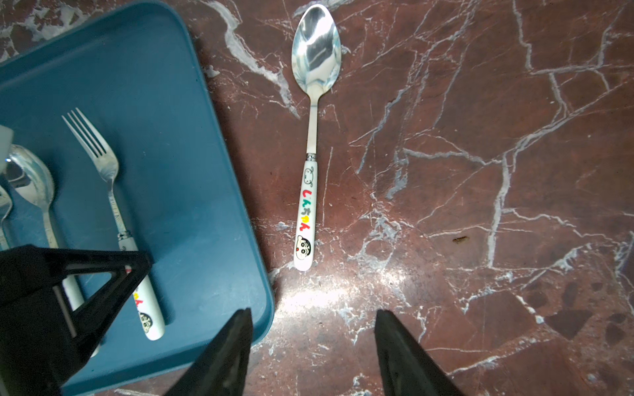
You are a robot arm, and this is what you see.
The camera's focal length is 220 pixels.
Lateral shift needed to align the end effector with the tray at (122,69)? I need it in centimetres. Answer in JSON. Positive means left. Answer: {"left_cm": 16.0}
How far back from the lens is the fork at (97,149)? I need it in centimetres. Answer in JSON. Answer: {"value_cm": 18.6}
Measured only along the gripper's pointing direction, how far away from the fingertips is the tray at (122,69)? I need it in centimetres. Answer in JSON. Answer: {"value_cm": 14.4}
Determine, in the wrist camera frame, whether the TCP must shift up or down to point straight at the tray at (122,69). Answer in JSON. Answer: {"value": "up"}
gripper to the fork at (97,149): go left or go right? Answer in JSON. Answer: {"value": "left"}
